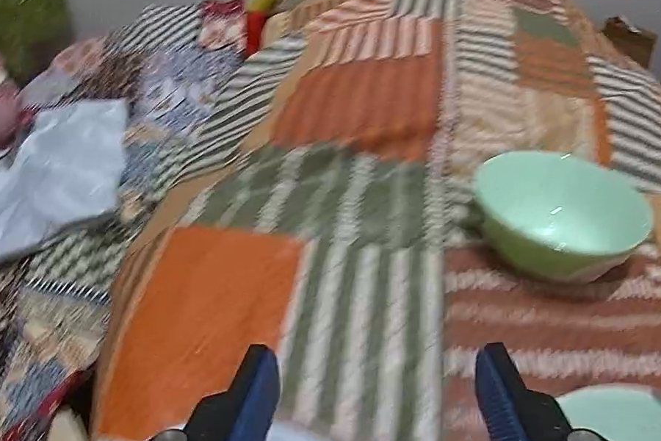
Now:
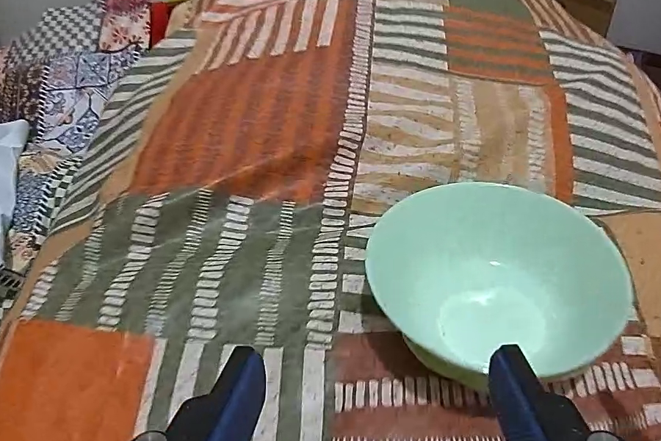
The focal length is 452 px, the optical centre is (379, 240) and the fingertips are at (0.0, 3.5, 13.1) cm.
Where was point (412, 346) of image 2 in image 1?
[504, 249]
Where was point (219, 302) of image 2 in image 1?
[356, 220]
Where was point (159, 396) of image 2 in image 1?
[310, 279]
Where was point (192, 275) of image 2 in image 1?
[331, 202]
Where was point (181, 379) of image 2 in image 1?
[328, 267]
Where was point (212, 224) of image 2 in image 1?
[344, 171]
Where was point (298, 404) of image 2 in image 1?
[421, 285]
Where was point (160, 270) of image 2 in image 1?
[305, 198]
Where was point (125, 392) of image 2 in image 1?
[280, 278]
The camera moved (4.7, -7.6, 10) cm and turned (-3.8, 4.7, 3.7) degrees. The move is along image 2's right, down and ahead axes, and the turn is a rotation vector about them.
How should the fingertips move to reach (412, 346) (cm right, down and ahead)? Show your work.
In image 1: (504, 249)
Lens distortion: small
Without the rotation = (504, 249) rotated by (3.8, -4.7, -3.7) degrees = (464, 212)
Shift in y = 212 - 346 = -134 px
Pixels from centre = 212 - 240 = -28 px
Depth = (focal length · move down - pixels from centre · move ahead) / shift = (452 · (-7.6) - (-28) · 10) / (-134) = (-3435.2 - (-280)) / (-134) = -3155.2 / (-134) = 23.5 cm
Right of the camera = (x - centre x) · depth / focal length = (412 - 379) · 23.5 / 452 = 1.7 cm
Down from the camera = (y - centre y) · depth / focal length = (346 - 240) · 23.5 / 452 = 5.5 cm
Offset = (right, down, depth) - fingertips = (1.7, 5.5, 23.5) - (0.0, 3.5, 13.1) = (1.7, 2.0, 10.4) cm
Between the fingers? no
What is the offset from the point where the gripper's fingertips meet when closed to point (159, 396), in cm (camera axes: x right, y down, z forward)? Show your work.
In image 1: (310, 279)
Lens distortion: too large to triangulate
Depth ≈ 21.5 cm
Right of the camera ≈ -12.0 cm
Down from the camera ≈ 8.5 cm
Offset = (right, down, depth) - fingertips = (-12.0, 8.5, 21.5) - (0.0, 3.5, 13.1) = (-12.0, 5.0, 8.4) cm
Between the fingers? no
